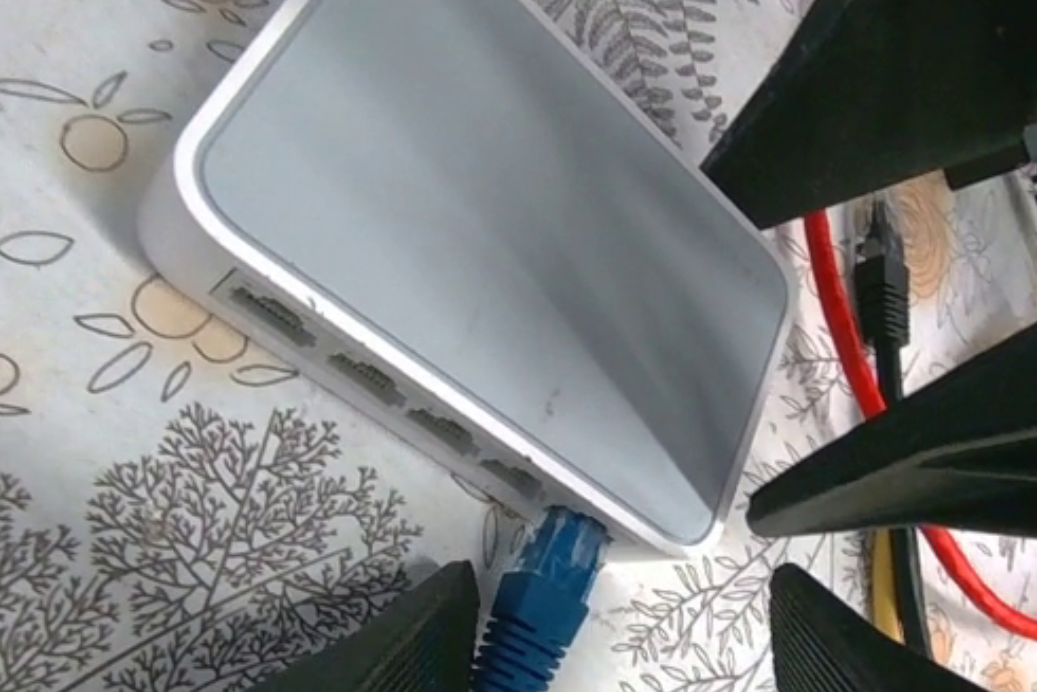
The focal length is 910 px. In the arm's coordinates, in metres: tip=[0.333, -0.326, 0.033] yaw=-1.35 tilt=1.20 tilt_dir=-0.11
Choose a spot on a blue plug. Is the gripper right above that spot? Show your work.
Blue plug: pixel (542, 595)
Spot straight below the gripper: (606, 574)
Error right in the picture ≈ -0.013 m
Error up in the picture ≈ -0.004 m
Picture right, in the arm's axes = (cos(yaw), sin(yaw)) = (cos(-1.35), sin(-1.35)) = (0.219, -0.976)
Picture up, in the arm's axes = (-sin(yaw), cos(yaw)) = (0.976, 0.219)
Move = error right * picture right + error up * picture up = -0.013 * (0.219, -0.976) + (-0.004) * (0.976, 0.219) = (-0.007, 0.012) m
Target = tip + move = (0.333, -0.326) + (-0.007, 0.012) = (0.326, -0.314) m
Distance to move = sqrt((-0.007)^2 + 0.012^2) = 0.014 m
Lined up (within 0.02 m)? 0.014 < 0.02, so yes
